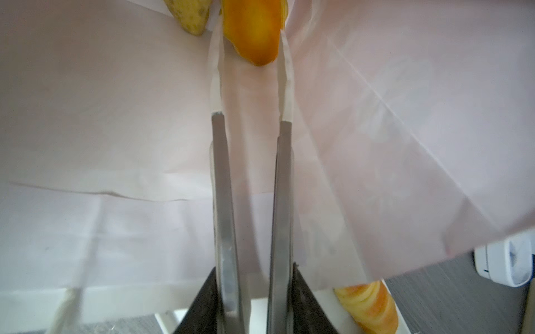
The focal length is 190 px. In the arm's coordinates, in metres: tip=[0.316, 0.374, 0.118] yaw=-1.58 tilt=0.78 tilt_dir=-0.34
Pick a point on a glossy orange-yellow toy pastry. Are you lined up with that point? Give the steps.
Glossy orange-yellow toy pastry: pixel (366, 301)
Going straight down, the gripper lands at: (222, 249)
Offset right in the picture ≈ 0.154 m
Offset up in the picture ≈ -0.053 m
Picture right, in the arm's axes = (cos(yaw), sin(yaw)) = (cos(-1.58), sin(-1.58)) = (-0.009, -1.000)
Picture up, in the arm's axes = (-sin(yaw), cos(yaw)) = (1.000, -0.009)
Move = offset right × picture right + offset up × picture up = 0.154 × (-0.009, -1.000) + (-0.053) × (1.000, -0.009) = (-0.054, -0.154) m
New position = tip + move = (0.316, 0.374) + (-0.054, -0.154) = (0.262, 0.220) m
Length of the move = √((-0.054)² + (-0.154)²) = 0.163 m
Lined up (within 0.02 m)? 0.163 ≥ 0.02, so no
